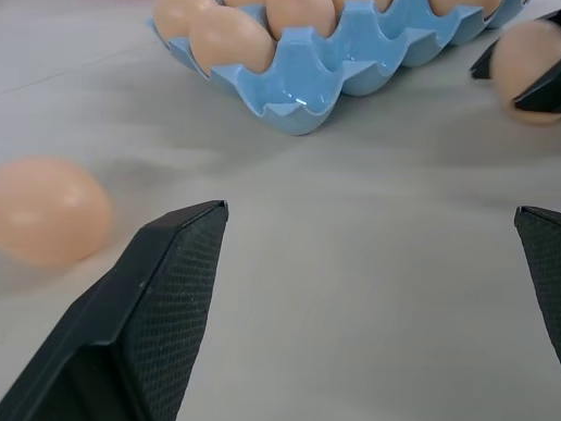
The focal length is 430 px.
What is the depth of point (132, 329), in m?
0.058
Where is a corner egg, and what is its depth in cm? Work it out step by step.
Location: (225, 36)
Edges: (189, 41), (271, 38)
Size in the image = √((271 − 189)² + (41 − 38)²) = 82 px
Real size ≈ 4.3 cm
Depth = focal length × real size / size in the image = 430 × 4.3 / 82 = 22.5 cm
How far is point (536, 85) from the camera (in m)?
0.199
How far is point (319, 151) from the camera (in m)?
0.218
